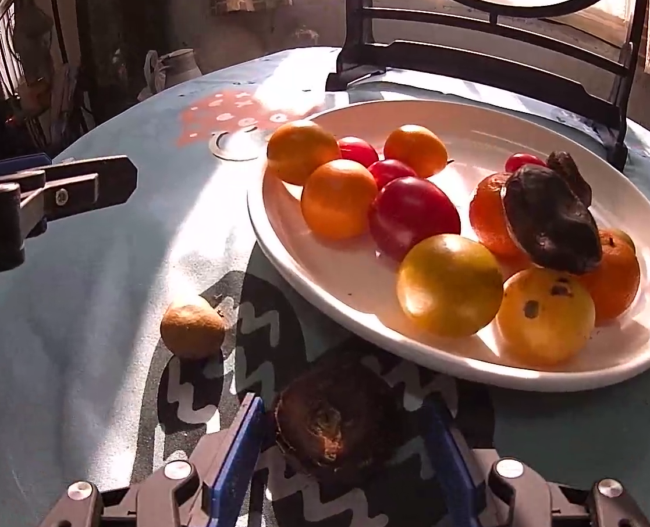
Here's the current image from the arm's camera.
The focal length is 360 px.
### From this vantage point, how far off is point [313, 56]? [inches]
22.6

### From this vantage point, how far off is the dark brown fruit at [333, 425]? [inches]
4.0

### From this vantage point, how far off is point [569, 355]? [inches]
4.0

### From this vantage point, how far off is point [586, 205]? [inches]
7.3

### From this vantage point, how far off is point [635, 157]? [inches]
11.4

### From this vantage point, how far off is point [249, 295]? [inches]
6.5

